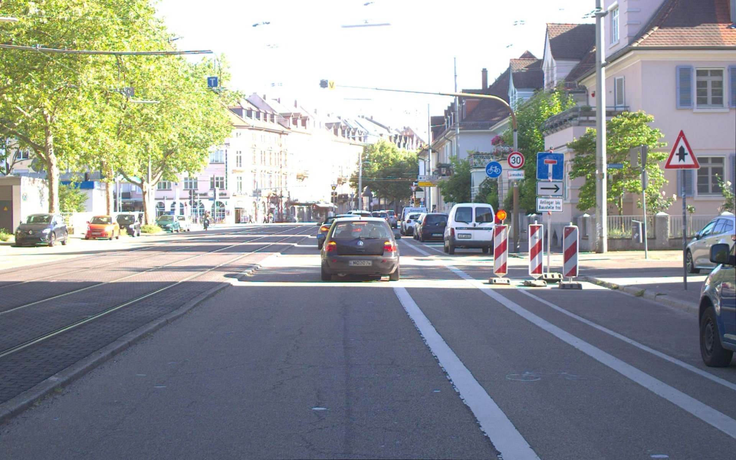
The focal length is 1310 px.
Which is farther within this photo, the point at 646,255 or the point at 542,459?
the point at 646,255

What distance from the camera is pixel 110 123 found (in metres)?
73.0

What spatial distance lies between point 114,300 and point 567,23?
5288cm

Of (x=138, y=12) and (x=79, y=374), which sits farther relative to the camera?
(x=138, y=12)

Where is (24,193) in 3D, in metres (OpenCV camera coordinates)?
(-20.59, -1.93, 79.27)

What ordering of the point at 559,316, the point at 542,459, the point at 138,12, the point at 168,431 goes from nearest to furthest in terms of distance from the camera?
the point at 542,459 < the point at 168,431 < the point at 559,316 < the point at 138,12

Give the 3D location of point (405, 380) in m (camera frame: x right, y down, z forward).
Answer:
(0.36, 1.40, 11.90)

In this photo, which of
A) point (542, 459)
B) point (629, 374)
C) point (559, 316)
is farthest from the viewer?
point (559, 316)

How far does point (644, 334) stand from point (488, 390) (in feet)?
20.4

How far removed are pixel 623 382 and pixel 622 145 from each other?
33125 mm

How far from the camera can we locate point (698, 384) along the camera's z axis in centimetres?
1192

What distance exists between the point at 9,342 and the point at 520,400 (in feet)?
20.6

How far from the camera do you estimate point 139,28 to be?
165 ft

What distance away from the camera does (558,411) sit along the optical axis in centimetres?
1018

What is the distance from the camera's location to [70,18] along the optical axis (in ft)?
160

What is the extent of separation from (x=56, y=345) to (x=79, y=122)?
5847 cm

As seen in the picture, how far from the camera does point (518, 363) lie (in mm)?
13387

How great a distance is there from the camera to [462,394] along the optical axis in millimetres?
11042

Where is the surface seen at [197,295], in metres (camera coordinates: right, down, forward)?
(-2.81, 1.17, 22.00)

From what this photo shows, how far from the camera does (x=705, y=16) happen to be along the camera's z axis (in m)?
46.7

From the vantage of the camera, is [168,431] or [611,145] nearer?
[168,431]

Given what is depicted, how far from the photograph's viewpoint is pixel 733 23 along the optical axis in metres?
46.5

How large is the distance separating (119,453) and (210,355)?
554 cm
